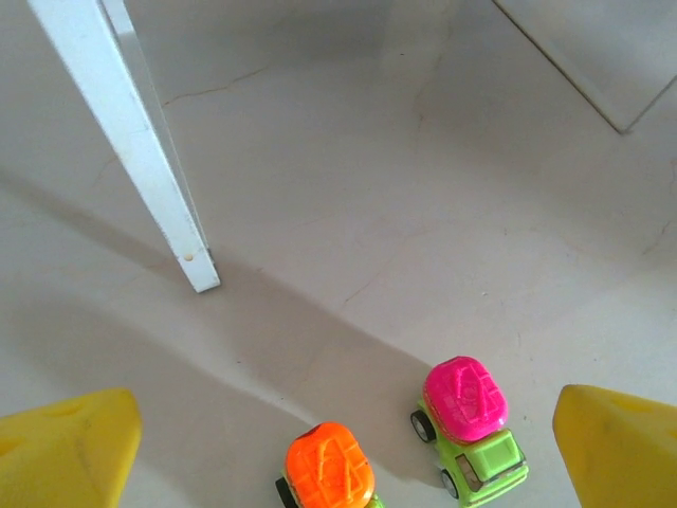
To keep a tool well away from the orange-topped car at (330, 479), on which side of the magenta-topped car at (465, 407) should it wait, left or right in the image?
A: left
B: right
B: right
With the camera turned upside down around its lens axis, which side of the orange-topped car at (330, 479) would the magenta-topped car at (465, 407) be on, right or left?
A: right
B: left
B: left
